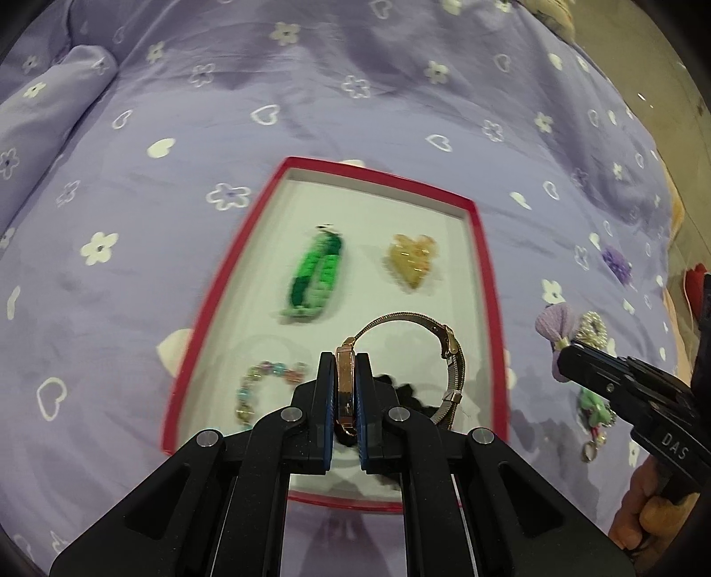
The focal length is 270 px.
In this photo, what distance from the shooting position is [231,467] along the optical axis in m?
0.06

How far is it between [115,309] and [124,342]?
0.03 m

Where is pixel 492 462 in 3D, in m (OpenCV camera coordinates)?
(0.039, 0.044, 0.053)

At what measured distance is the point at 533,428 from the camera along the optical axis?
168 mm

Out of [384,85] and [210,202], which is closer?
[210,202]

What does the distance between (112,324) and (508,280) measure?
367 millimetres

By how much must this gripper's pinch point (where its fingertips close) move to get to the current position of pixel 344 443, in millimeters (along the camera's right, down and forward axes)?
(1, 59, 22)

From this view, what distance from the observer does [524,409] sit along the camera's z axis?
17.8 centimetres

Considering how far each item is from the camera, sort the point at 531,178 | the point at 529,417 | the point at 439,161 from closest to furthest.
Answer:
1. the point at 529,417
2. the point at 439,161
3. the point at 531,178

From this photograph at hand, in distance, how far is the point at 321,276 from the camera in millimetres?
206

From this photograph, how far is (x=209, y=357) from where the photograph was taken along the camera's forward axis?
0.552 feet

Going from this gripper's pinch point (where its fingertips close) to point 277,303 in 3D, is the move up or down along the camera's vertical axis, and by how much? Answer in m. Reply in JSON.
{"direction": "up", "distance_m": 0.027}

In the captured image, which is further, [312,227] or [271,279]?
[312,227]

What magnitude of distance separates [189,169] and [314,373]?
24.9cm

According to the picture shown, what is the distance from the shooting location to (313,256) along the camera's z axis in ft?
0.71

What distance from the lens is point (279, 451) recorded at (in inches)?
2.47

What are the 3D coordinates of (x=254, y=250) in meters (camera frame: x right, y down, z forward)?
(-0.075, -0.036, 0.222)

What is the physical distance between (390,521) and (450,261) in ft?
0.75

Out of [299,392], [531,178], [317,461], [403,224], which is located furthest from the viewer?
[531,178]

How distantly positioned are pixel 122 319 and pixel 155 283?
0.04 meters

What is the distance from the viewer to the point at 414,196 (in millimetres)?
281

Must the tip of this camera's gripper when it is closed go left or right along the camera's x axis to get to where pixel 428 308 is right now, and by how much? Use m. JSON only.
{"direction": "right", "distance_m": 0.070}

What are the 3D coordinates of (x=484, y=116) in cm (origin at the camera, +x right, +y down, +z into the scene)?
(24.2, -30.2, 35.5)

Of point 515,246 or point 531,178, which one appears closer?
point 515,246

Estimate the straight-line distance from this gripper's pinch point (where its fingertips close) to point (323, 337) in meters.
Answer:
0.07

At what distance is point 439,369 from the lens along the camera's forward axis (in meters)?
0.19

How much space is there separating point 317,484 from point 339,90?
44.0 centimetres
